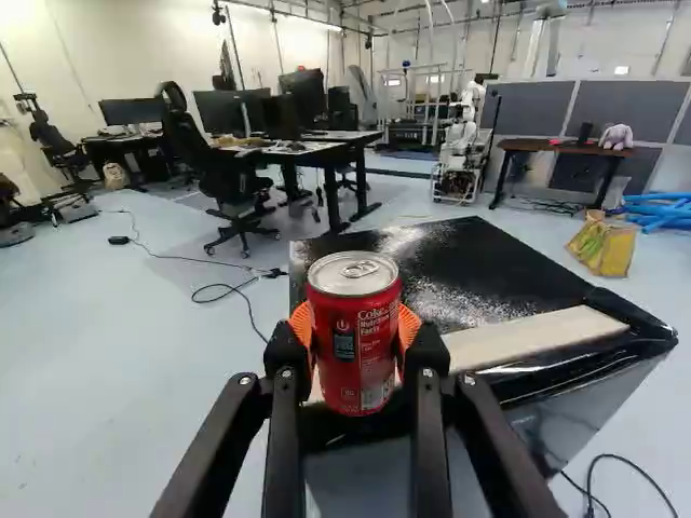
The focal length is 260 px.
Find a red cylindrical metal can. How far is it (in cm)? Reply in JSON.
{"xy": [353, 286], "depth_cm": 14.9}
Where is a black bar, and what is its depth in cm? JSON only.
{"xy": [284, 479], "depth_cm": 8.5}
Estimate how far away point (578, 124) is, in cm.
256.8
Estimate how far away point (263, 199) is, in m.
3.24
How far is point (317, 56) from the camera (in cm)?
646.3
